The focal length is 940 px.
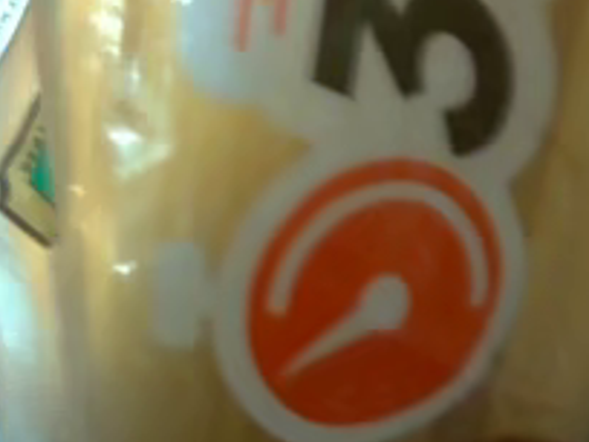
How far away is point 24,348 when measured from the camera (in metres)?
0.07

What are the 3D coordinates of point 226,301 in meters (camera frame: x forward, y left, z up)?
(0.059, 0.004, -0.005)

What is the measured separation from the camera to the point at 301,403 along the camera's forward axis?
0.200 ft

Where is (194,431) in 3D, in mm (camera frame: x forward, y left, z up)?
(62, 6, -14)

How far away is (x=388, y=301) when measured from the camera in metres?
0.06

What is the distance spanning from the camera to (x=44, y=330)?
72mm

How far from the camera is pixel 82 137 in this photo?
0.06 metres

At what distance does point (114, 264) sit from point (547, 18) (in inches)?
1.23

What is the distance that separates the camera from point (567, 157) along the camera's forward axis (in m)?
0.06

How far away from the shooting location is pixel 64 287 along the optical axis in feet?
0.22

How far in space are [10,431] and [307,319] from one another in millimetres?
33

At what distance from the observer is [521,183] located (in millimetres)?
60

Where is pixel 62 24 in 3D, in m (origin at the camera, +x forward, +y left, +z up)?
(0.060, 0.014, 0.012)

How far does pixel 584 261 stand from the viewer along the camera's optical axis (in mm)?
64

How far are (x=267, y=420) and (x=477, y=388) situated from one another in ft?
0.05
